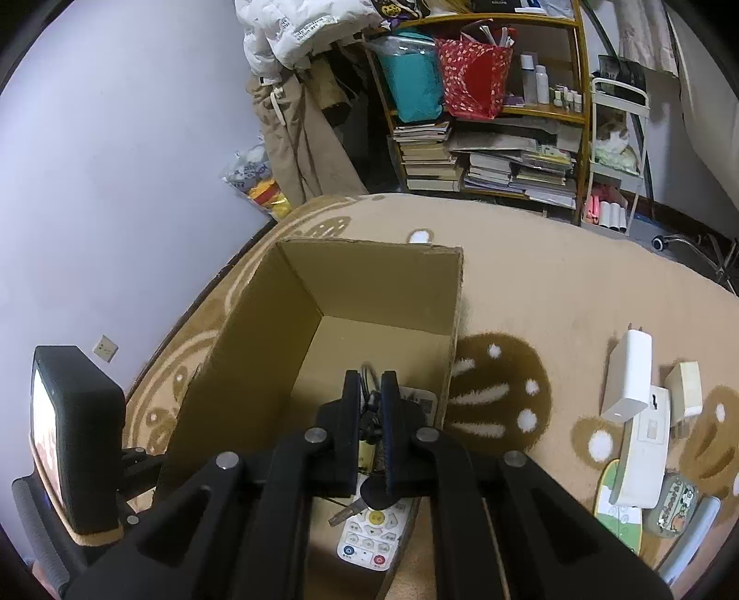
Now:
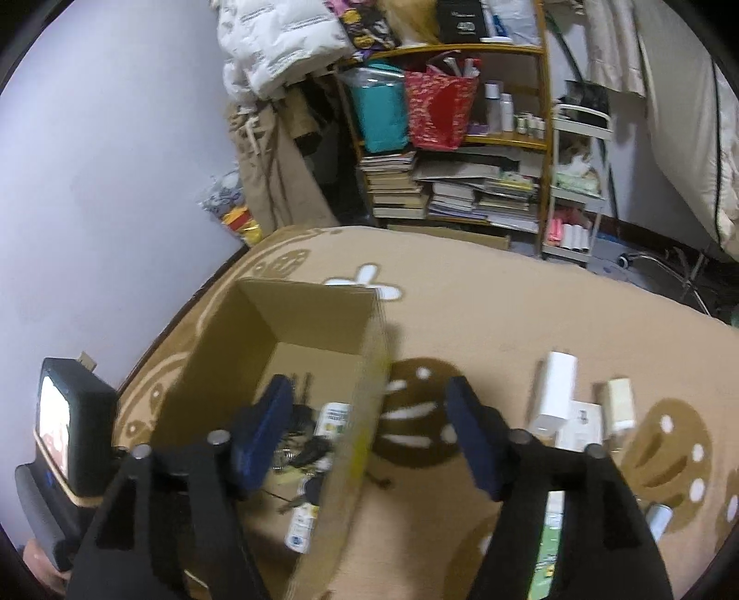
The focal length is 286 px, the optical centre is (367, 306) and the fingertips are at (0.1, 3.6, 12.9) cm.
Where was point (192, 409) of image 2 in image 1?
[220, 395]
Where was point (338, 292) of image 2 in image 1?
[411, 252]
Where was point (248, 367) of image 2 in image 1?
[289, 345]
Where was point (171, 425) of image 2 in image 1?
[196, 413]
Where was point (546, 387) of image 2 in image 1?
[627, 367]
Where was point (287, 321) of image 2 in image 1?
[337, 290]
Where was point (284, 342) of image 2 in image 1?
[331, 316]
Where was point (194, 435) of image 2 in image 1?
[225, 427]
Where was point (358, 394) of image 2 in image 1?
[446, 377]
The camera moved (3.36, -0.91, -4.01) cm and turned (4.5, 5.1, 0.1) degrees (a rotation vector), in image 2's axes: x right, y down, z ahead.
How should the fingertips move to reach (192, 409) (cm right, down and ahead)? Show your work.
Same point in image 1: (220, 395)
Lens distortion: too large to triangulate
Depth by eye: about 19.9 cm
Right of the camera: about -15.0 cm
Down from the camera: about 8.8 cm
From the fingertips = (right, down, depth) - fingertips = (-15.0, 8.8, 19.9) - (0.1, 3.6, 12.9) = (-15.1, 5.2, 7.0) cm
Between the fingers? no
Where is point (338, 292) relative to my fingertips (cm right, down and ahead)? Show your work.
Same point in image 1: (411, 252)
Lens distortion: small
Without the rotation = (411, 252) rotated by (-4.5, -5.1, -0.1) degrees = (385, 275)
Disparity in x = 385 - 338 = 47 px
Pixels from centre = 385 - 367 = 18 px
Depth = (focal length * move right - pixels from centre * move ahead) / disparity = (286 * 3.36 - 18 * (-4.01)) / 47 = (960.96 - (-72.18)) / 47 = 1033.14 / 47 = 22.0 cm
Right of the camera = (x - centre x) * depth / focal length = (338 - 367) * 22.0 / 286 = -2.2 cm
Down from the camera = (y - centre y) * depth / focal length = (292 - 306) * 22.0 / 286 = -1.1 cm
From the fingertips = (right, down, depth) - fingertips = (-2.2, -1.1, 22.0) - (0.1, 3.6, 12.9) = (-2.3, -4.7, 9.1) cm
Between the fingers? no
